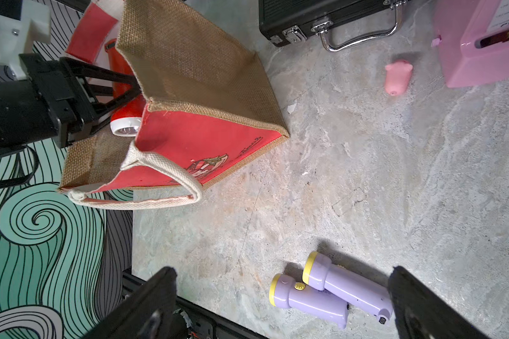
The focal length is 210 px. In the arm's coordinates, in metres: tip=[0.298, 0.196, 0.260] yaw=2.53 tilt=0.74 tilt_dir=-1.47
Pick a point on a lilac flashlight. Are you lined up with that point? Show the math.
Lilac flashlight: at (364, 293)
Going straight down, the gripper lands at: (367, 207)
Gap right in the picture ≈ -0.003 m
Gap up in the picture ≈ -0.105 m
Picture right, in the arm's axes = (cos(yaw), sin(yaw)) = (cos(2.53), sin(2.53)) = (-0.819, 0.574)
Picture up, in the arm's axes = (-sin(yaw), cos(yaw)) = (-0.574, -0.819)
Move = gap right × picture right + gap up × picture up = -0.003 × (-0.819, 0.574) + (-0.105) × (-0.574, -0.819) = (0.063, 0.084) m
Target = tip + move = (0.298, 0.196) + (0.063, 0.084) = (0.361, 0.280) m
Length of the move = √(0.063² + 0.084²) = 0.105 m
Lined up (within 0.02 m)? 0.105 ≥ 0.02, so no
